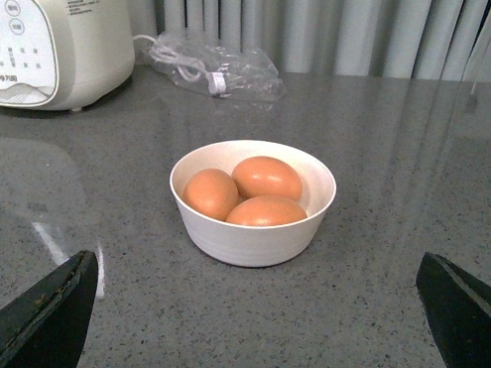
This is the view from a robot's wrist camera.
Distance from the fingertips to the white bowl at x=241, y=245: 0.153 metres.
